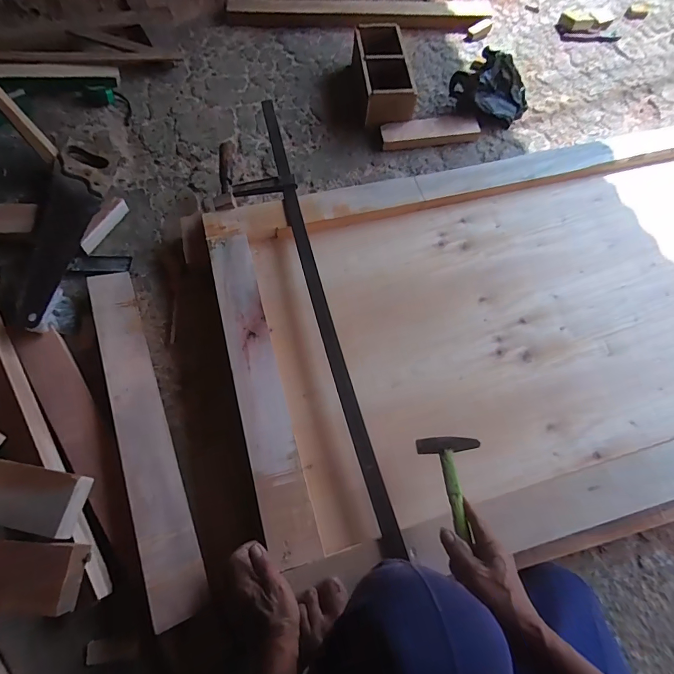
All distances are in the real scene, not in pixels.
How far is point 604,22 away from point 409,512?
62.79 inches

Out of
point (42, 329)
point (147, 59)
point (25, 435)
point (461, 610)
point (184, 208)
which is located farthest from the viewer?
point (147, 59)

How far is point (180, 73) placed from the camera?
43.64 inches

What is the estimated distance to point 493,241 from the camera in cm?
85.7

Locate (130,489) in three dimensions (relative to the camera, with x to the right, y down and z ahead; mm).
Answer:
(-323, 237, 598)

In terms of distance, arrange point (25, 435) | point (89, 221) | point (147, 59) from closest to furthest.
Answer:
point (25, 435), point (89, 221), point (147, 59)

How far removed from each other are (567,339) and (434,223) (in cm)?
35.1

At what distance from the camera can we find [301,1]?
48.69 inches

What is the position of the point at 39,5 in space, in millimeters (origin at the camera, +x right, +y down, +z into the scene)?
(-869, -965, 1120)

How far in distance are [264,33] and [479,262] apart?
1026mm

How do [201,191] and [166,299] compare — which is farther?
[201,191]

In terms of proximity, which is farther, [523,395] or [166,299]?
[166,299]

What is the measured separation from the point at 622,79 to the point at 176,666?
1.79 metres

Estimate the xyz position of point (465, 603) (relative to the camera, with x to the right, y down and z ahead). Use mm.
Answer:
(86, 181, 272)

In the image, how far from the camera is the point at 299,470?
0.62 meters

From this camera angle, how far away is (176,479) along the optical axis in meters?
0.64

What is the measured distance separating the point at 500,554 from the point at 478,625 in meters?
0.24

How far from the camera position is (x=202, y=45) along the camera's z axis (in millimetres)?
1174

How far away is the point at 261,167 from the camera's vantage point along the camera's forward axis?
3.296 ft

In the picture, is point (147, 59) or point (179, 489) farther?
point (147, 59)

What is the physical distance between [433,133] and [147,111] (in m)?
0.76

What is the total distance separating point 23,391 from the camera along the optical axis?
661mm

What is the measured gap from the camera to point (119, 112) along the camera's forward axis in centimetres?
103.3
